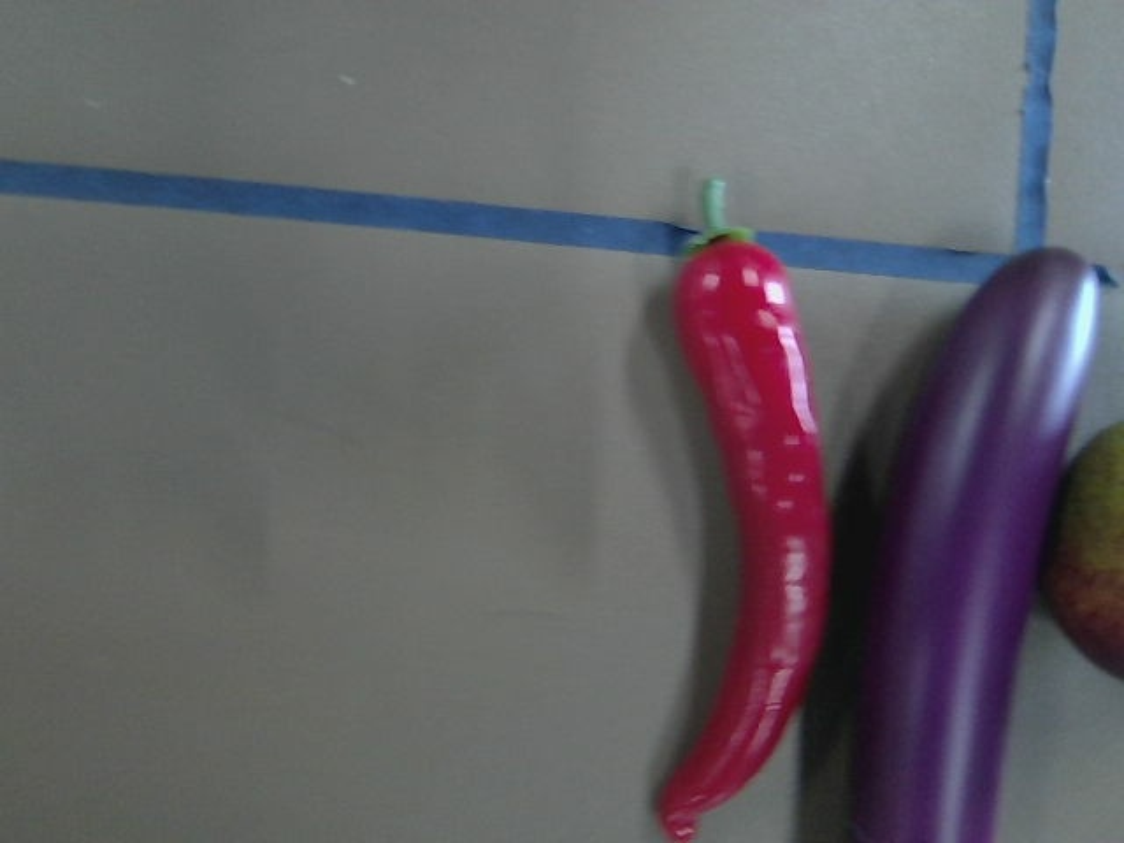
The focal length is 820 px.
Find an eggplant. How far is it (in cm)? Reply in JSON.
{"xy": [986, 438], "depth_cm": 21.6}
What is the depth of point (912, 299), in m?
0.250
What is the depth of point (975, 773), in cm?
21.8
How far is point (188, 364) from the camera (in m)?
0.237
